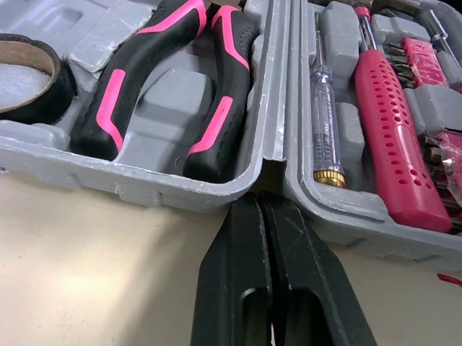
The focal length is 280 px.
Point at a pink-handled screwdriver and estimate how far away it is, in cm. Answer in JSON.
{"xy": [393, 137], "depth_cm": 10.9}
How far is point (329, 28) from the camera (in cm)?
15.0
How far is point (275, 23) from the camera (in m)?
0.133
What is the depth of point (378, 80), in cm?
12.7
